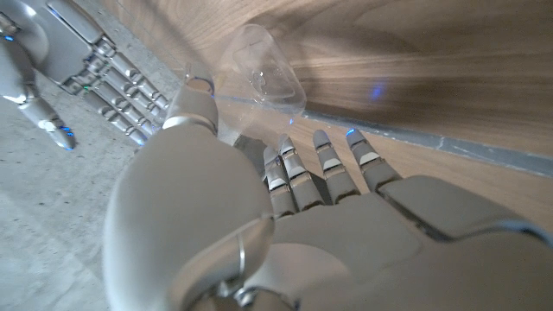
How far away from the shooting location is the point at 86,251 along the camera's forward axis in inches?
30.82

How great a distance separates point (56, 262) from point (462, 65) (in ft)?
3.946

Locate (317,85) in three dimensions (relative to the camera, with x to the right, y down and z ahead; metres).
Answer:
(0.041, -0.074, 0.196)

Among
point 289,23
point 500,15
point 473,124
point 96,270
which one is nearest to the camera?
point 500,15

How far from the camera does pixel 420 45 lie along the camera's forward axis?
0.105 m

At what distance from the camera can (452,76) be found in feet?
0.352

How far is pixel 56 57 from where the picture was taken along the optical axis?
0.736ft

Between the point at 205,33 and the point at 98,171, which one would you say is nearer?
the point at 205,33

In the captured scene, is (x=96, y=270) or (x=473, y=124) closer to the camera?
(x=473, y=124)

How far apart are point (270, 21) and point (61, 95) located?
2.614 ft

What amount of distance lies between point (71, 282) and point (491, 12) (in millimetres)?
1279

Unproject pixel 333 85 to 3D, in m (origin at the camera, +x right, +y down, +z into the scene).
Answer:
(0.052, -0.068, 0.180)

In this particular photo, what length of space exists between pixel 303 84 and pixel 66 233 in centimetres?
102.3

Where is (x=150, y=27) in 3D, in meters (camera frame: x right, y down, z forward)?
(-0.286, -0.286, 0.432)

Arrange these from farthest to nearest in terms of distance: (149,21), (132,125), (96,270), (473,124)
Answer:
(96,270)
(149,21)
(132,125)
(473,124)

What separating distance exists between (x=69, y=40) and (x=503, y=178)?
442 millimetres

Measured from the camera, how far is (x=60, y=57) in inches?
8.88

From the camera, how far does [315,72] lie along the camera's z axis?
181 mm

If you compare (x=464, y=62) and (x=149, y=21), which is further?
(x=149, y=21)

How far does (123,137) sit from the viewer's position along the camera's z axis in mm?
725

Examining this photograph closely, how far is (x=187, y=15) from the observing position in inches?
10.37

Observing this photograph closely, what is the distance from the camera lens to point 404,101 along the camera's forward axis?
14.2 centimetres

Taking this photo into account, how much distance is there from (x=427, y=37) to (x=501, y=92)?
4.5cm
